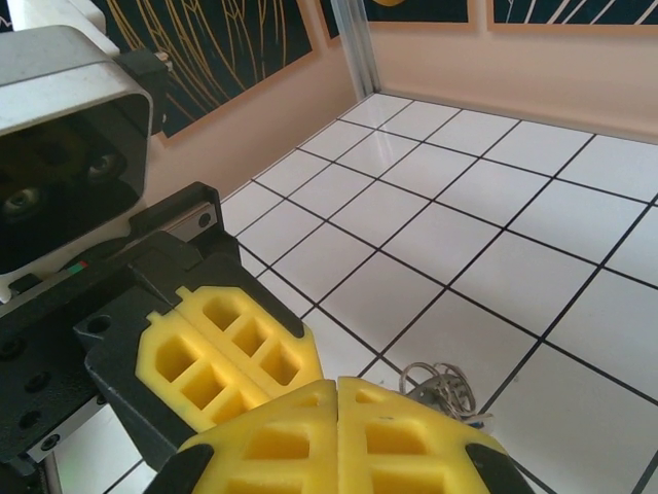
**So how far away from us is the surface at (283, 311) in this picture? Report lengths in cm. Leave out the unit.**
12.8

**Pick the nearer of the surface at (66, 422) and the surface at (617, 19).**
surface at (66, 422)

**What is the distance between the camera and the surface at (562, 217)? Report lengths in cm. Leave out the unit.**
43.1

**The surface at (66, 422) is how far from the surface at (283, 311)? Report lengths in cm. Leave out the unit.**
8.3

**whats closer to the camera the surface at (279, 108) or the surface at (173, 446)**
surface at (173, 446)

